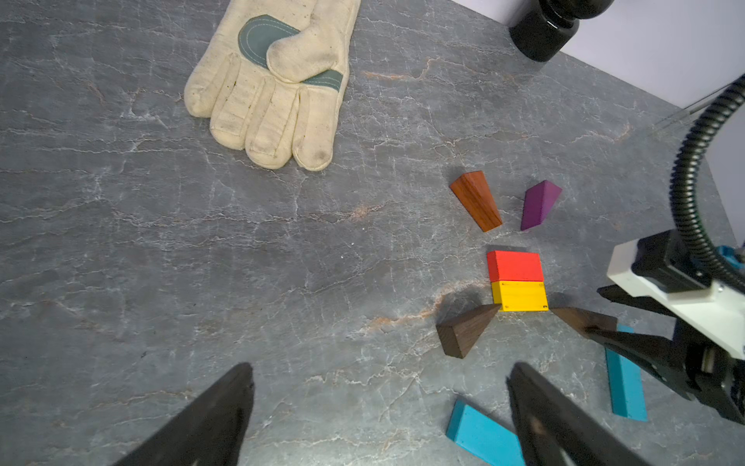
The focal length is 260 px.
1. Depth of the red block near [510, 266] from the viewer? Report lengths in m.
0.280 meters
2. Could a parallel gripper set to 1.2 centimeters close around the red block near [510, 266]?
No
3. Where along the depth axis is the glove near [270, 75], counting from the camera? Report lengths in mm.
264 millimeters
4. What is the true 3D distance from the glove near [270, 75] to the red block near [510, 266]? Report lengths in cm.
31.1 centimeters
